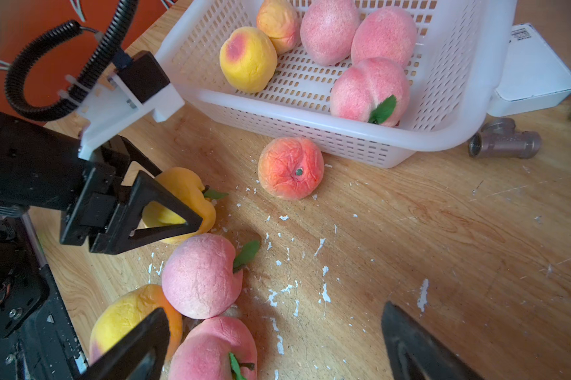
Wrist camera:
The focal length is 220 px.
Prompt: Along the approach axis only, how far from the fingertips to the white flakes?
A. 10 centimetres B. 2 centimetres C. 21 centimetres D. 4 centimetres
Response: A.

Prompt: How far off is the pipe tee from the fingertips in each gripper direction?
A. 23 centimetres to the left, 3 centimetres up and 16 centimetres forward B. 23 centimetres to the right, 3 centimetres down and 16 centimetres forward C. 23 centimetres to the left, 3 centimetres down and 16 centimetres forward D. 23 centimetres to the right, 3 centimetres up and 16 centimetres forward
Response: D.

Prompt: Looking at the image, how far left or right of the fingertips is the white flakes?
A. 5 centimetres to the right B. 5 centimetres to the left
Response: A.

